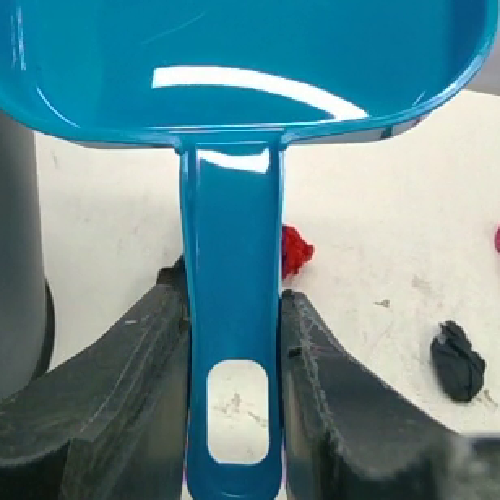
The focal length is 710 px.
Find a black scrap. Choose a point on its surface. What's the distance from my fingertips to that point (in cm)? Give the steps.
Where the fingertips would meet: at (231, 303), depth ≈ 14.9 cm
Black scrap: at (458, 364), depth ≈ 47.7 cm
Forward = object depth - fingertip depth = 47.7 - 14.9 = 32.8 cm
Right of the fingertips ≈ 14.3 cm
Down from the fingertips ≈ 7.9 cm
Total distance = √(forward² + right² + down²) = √(32.8² + 14.3² + 7.9²) = 36.6 cm
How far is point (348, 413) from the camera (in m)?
0.082
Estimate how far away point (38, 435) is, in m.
0.072
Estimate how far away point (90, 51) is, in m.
0.157
